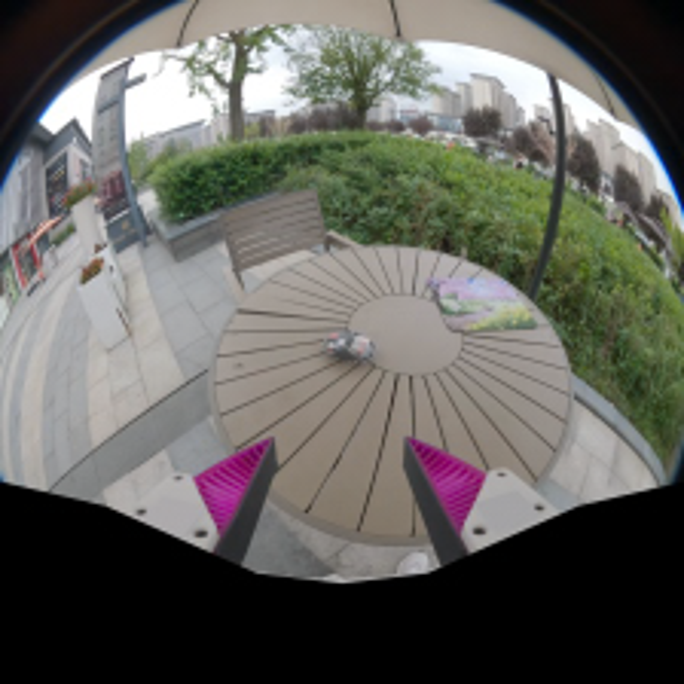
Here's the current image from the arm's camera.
Prompt: I need the depth offset of the spot at <480, 300> relative to the round slatted wooden table at <291, 413>, please. Roughly is fine. Reply in plain English.
Response: With the round slatted wooden table at <291, 413> set to zero depth, the spot at <480, 300> sits at 20cm.

Prompt: Compute the depth difference, point <355, 432> minus point <383, 508>. Roughly is fine. Reply in plain English.
Response: The camera's distance to point <355, 432> is greater than its distance to point <383, 508> by 9cm.

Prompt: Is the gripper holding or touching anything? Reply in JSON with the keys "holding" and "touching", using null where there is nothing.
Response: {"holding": null, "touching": null}

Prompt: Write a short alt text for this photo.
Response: Fisheye view of an outdoor round table beside a bench and green hedges, with open magenta-lined gripper jaws in front.

Prompt: Let me check the distance from point <209, 297> to the spot at <480, 300>. Roughly is fine. Reply in plain English.
Response: The estimated distance from the spot at <480, 300> to point <209, 297> is 213cm.

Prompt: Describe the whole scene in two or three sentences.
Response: This is an outdoor view through a wide fisheye lens, with a paved walkway and planters on the left and green hedges behind and to the right. Under a pale canopy there is furniture with a small crumpled-looking item and a colourful printed sheet resting on it. Trees and tall buildings stand in the background beneath a bright, pale sky.

